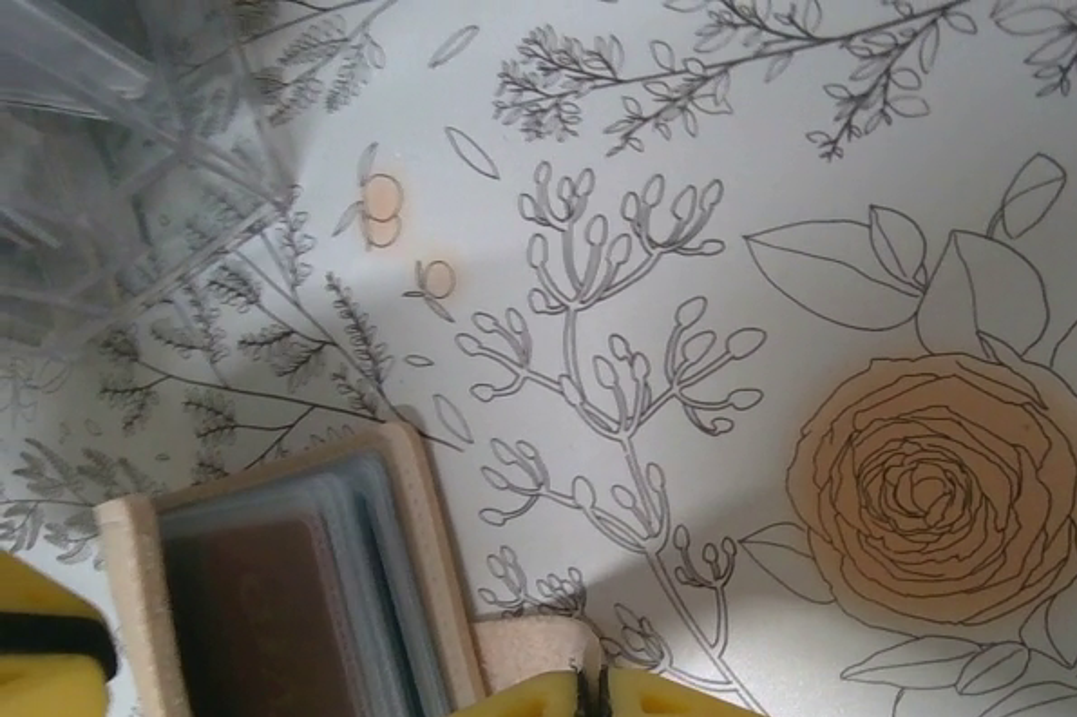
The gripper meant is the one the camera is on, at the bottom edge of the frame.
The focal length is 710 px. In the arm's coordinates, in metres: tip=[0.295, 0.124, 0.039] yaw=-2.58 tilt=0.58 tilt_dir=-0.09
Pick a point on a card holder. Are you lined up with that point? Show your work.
Card holder: at (292, 652)
Where the gripper would land: (670, 629)
Gap right in the picture ≈ -0.063 m
Gap up in the picture ≈ -0.006 m
Picture right, in the arm's axes = (cos(yaw), sin(yaw)) = (cos(-2.58), sin(-2.58)) = (-0.846, -0.533)
Picture up, in the arm's axes = (-sin(yaw), cos(yaw)) = (0.533, -0.846)
Move = gap right * picture right + gap up * picture up = -0.063 * (-0.846, -0.533) + (-0.006) * (0.533, -0.846) = (0.050, 0.039) m
Target = tip + move = (0.295, 0.124) + (0.050, 0.039) = (0.345, 0.163) m
Distance to move = sqrt(0.050^2 + 0.039^2) = 0.063 m
Lined up (within 0.02 m)? 0.063 >= 0.02, so no
